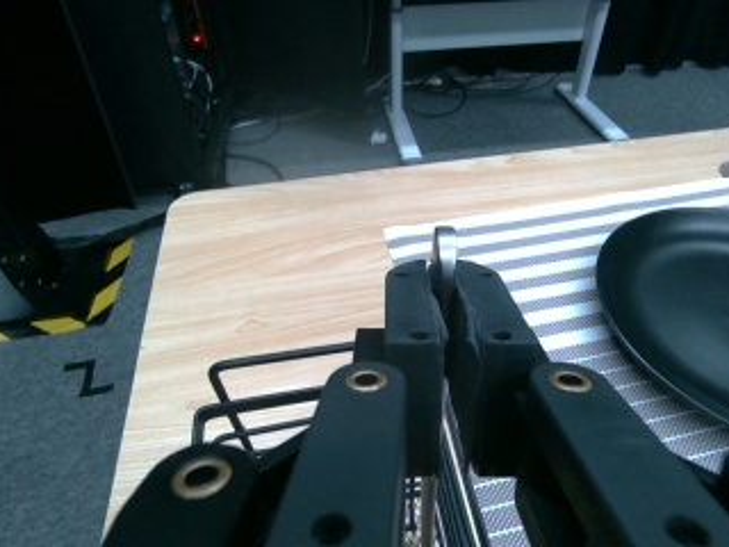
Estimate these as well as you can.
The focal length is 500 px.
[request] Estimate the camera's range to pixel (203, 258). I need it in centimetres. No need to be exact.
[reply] 41 cm.
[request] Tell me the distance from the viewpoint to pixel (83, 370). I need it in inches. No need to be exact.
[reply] 44 in.
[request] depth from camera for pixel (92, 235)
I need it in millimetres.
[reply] 1404 mm.
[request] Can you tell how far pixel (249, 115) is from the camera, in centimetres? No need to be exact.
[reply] 192 cm.
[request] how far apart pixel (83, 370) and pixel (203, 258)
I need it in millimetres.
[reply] 880 mm.
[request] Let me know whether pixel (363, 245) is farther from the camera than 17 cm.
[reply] Yes.
